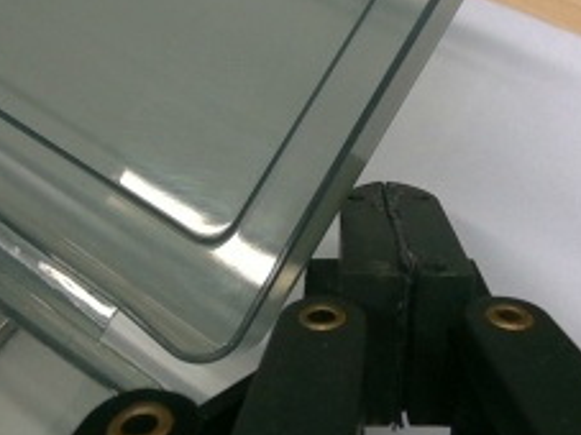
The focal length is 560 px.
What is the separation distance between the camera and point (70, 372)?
0.115m

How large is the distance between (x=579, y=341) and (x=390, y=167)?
0.055 metres

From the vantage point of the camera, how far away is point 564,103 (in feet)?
0.434

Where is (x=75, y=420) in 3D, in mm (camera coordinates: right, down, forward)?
(-40, 38, 110)

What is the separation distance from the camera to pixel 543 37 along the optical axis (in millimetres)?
142

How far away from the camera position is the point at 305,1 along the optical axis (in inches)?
6.00

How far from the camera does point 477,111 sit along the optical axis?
134 mm

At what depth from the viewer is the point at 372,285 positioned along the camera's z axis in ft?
0.239

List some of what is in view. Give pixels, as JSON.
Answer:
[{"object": "lid", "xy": [113, 70]}]

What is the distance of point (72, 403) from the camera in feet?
0.368

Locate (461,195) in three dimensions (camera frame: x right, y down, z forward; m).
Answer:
(0.039, -0.005, 0.125)

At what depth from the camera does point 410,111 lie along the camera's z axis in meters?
0.136
